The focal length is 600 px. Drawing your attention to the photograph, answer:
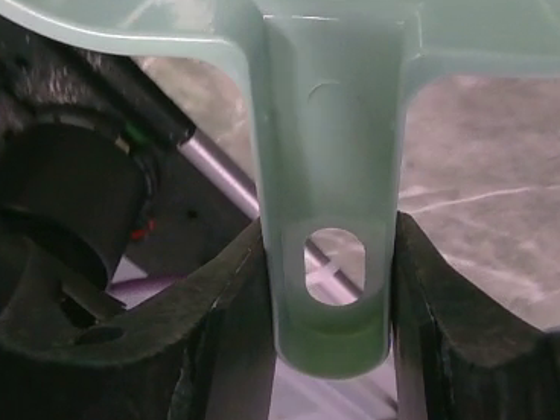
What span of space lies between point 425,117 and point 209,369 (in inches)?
7.90

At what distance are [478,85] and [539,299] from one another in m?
0.15

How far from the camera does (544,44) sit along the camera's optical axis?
0.09 m

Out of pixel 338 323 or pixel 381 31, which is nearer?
pixel 381 31

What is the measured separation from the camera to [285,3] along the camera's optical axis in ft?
0.32

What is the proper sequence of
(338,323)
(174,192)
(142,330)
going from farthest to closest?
(174,192)
(338,323)
(142,330)

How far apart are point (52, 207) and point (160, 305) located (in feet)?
0.48

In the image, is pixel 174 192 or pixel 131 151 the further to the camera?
pixel 174 192

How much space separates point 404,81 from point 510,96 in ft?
0.56

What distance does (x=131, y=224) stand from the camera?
265 millimetres

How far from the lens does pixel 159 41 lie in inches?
3.68

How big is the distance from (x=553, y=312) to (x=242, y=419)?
0.30m

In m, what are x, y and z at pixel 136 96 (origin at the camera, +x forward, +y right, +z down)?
(0.261, -0.061, -0.049)

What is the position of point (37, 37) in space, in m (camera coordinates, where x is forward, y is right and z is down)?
(0.241, -0.095, -0.068)

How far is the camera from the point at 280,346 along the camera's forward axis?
0.433 feet

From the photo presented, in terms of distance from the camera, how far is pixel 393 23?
0.09 m

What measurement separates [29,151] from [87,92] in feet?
0.11

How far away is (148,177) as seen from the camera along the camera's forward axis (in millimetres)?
276

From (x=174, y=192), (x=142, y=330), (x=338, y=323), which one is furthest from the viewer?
(x=174, y=192)

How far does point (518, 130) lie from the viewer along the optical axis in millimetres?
251

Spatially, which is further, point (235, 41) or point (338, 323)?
point (338, 323)

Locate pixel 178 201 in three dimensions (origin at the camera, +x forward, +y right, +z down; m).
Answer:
(0.296, -0.048, -0.005)

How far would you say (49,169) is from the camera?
23.6 centimetres
